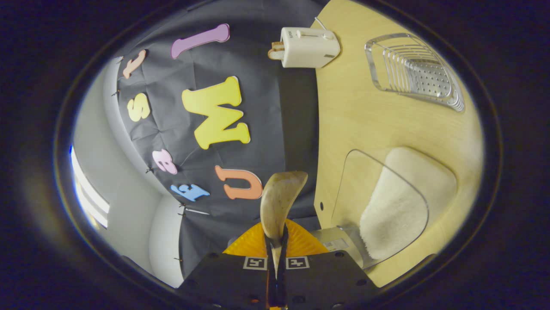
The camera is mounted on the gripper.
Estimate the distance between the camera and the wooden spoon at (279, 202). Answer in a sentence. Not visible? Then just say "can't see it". The wooden spoon at (279, 202) is at a depth of 102 mm.
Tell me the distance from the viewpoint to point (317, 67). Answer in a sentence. Point (317, 67) sits 399 mm from the camera.
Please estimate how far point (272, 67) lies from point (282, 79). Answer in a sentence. The actual distance between point (272, 67) and point (282, 79) is close to 78 mm.
